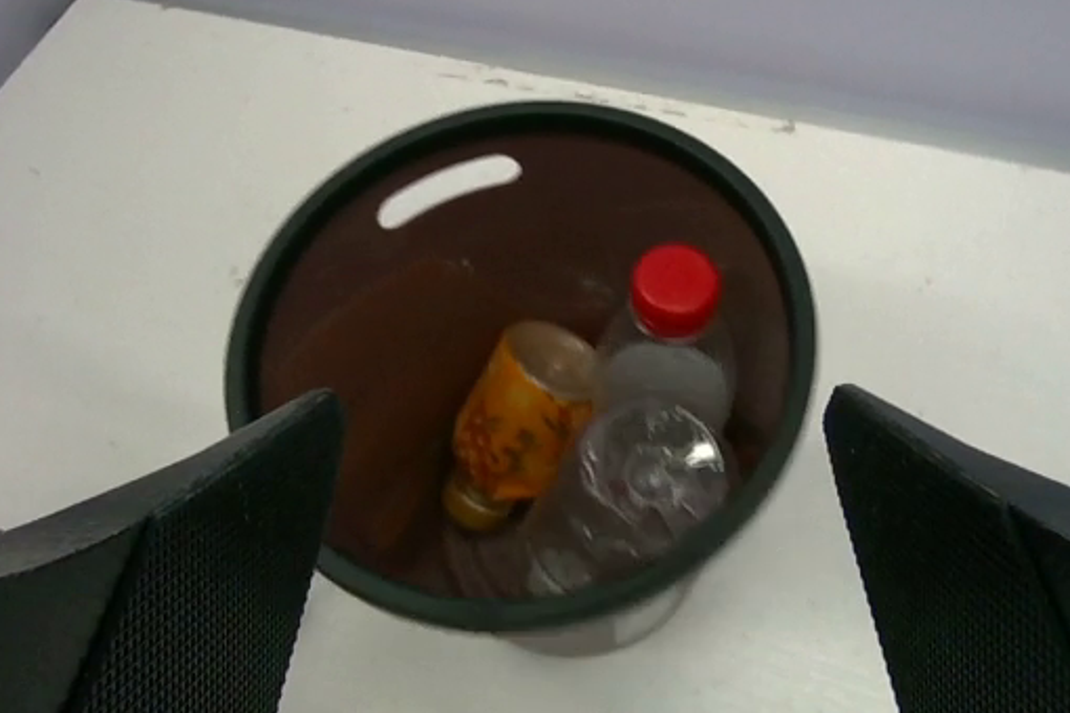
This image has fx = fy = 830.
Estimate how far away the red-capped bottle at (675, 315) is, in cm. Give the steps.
Real size ≈ 5.7 cm
Edge pixels: (661, 399), (688, 246)
Apparent size = sqrt((688 - 661)^2 + (399 - 246)^2) = 155 px
Depth = focal length * real size / apparent size = 830 * 5.7 / 155 = 30.5 cm
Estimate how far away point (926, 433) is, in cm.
11.8
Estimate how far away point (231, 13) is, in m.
0.737
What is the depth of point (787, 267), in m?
0.274
